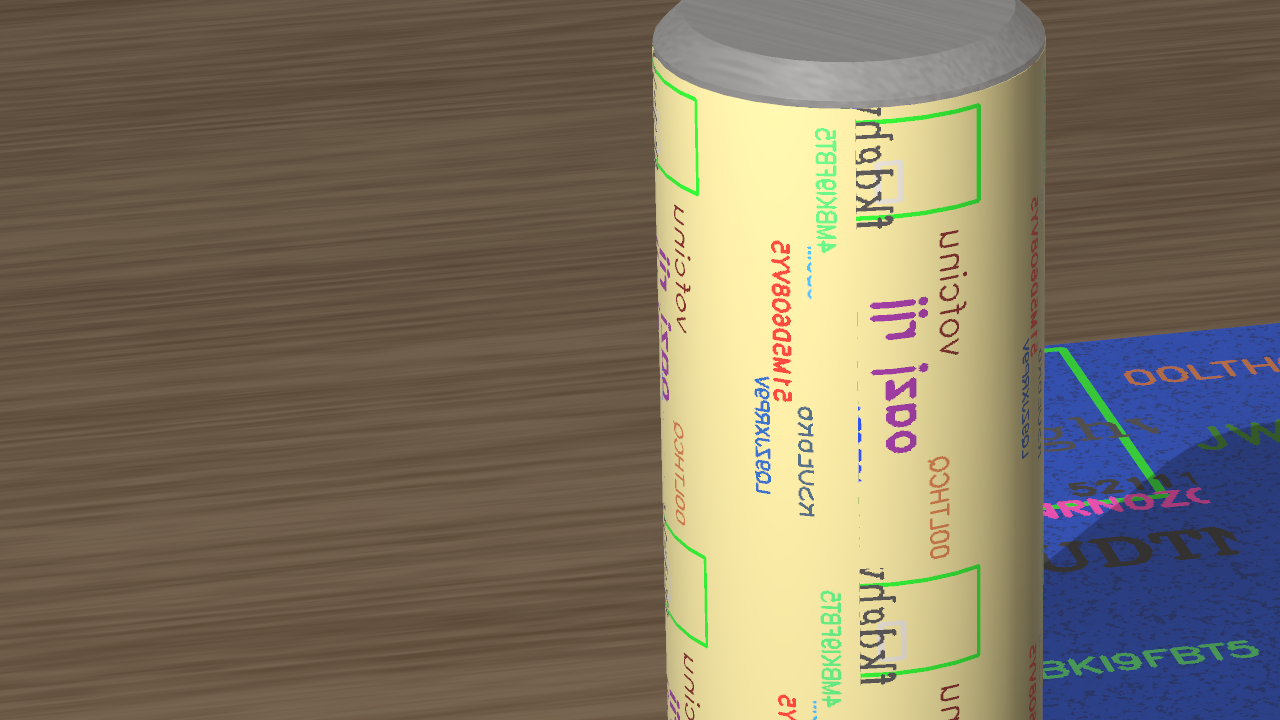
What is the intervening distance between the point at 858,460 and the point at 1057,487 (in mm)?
189

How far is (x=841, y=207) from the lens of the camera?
0.745 m

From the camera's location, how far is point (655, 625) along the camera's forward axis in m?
2.532

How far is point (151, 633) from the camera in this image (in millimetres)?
2536

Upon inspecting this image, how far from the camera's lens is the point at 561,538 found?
2.621 metres

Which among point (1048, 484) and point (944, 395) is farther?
point (1048, 484)

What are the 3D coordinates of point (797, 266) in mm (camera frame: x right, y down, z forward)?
(21, -12, 750)

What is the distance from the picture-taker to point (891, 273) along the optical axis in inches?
29.50

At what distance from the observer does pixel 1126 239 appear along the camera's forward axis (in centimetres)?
295.4

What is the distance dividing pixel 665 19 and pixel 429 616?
5.870 feet

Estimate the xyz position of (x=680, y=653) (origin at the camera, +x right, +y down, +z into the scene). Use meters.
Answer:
(0.006, 0.041, 0.789)

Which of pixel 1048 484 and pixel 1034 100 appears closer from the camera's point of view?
pixel 1034 100

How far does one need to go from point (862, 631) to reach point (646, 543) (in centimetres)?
184.6

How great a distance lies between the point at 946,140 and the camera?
2.444ft

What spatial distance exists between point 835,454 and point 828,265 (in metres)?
0.027

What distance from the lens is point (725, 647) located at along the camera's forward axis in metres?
0.778

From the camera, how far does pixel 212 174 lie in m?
3.074

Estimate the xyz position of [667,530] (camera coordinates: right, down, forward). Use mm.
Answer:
(4, 24, 787)

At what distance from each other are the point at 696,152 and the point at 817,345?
3.0 centimetres

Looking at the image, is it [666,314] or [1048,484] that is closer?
[666,314]
